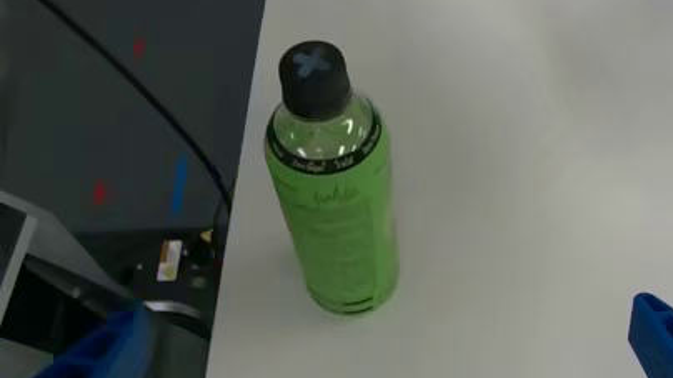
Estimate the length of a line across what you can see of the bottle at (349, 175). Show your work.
Actual span ~ 6.0 cm
Edges: (272, 181), (392, 173)
Apparent span = sqrt((392 - 272)**2 + (181 - 173)**2) = 120 px
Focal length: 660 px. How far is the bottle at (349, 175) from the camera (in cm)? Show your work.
Depth = focal length * actual span / apparent span = 660 * 6.0 / 120 = 33.0 cm
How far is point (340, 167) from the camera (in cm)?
30.6
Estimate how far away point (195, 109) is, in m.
1.509
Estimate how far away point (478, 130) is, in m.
0.522
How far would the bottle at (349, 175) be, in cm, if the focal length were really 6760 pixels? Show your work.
Depth = focal length * actual span / apparent span = 6760 * 6.0 / 120 = 338.0 cm
